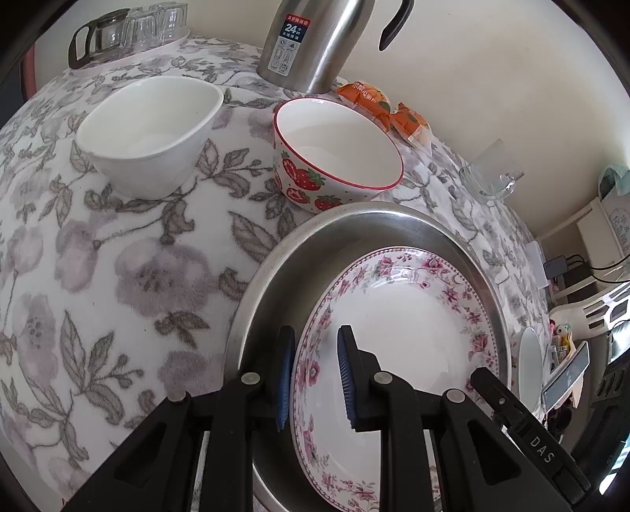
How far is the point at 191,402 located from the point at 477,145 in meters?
0.632

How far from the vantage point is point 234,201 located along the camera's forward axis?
181 mm

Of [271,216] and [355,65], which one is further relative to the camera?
[355,65]

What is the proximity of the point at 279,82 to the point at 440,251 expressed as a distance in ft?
1.016

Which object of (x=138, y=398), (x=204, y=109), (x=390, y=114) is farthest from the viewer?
(x=390, y=114)

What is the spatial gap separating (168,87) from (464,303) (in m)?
0.315

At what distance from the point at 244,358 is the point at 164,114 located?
22.3 centimetres

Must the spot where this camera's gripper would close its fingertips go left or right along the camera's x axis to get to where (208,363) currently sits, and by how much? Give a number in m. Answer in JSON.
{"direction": "left", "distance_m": 0.066}

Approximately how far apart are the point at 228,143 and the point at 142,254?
132 millimetres

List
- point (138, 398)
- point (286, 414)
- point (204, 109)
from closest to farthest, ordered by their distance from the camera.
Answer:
point (286, 414)
point (138, 398)
point (204, 109)

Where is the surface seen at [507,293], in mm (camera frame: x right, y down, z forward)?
(307, 36, 292)

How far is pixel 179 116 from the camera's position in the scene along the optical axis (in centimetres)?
16.4

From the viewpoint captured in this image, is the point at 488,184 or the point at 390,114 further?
the point at 488,184

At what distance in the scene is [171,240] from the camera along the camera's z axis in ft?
0.498

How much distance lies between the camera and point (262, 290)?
0.346ft

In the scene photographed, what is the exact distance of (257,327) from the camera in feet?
0.331

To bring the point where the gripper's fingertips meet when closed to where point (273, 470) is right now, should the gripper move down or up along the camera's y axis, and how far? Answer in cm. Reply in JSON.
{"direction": "down", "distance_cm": 5.6}

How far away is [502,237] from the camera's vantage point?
0.355 metres

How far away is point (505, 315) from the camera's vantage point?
27.2 centimetres

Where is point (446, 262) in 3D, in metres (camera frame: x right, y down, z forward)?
(0.100, -0.007, 0.164)

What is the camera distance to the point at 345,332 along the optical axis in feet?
0.362

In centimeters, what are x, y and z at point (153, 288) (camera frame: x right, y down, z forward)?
(-10.7, 1.1, 13.6)

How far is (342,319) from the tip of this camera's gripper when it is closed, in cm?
2.0

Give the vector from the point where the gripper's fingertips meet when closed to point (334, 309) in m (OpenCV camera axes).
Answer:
(0.012, -0.013, 0.003)

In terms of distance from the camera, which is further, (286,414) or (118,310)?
(118,310)

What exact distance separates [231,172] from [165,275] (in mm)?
105

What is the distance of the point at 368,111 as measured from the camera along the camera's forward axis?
28.7cm
